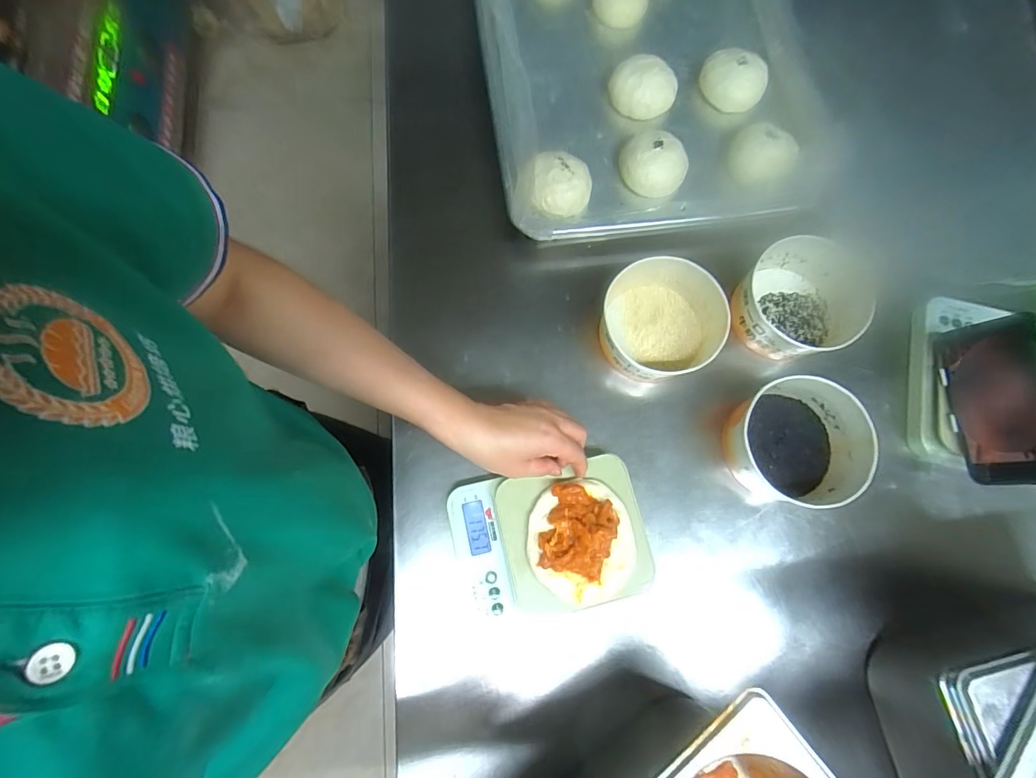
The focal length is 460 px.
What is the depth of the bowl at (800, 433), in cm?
48.5
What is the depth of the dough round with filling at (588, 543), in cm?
43.1
